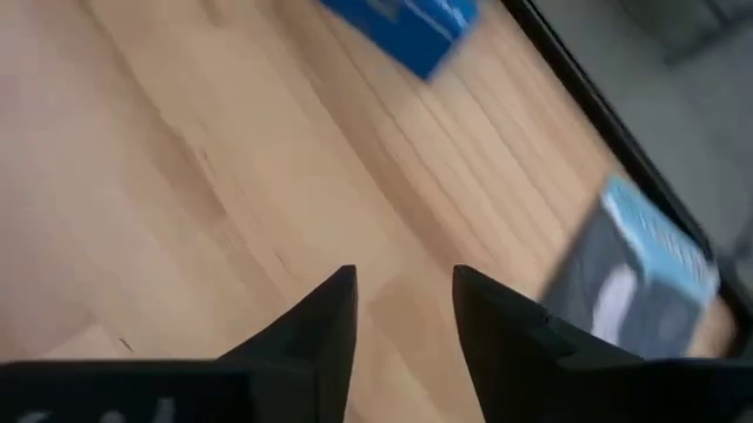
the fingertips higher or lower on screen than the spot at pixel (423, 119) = Lower.
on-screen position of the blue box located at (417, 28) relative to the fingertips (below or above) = Above.
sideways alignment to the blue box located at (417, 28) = 2.5 centimetres to the right.
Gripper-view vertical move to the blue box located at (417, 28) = Up.
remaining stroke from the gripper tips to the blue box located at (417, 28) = 25.9 centimetres.
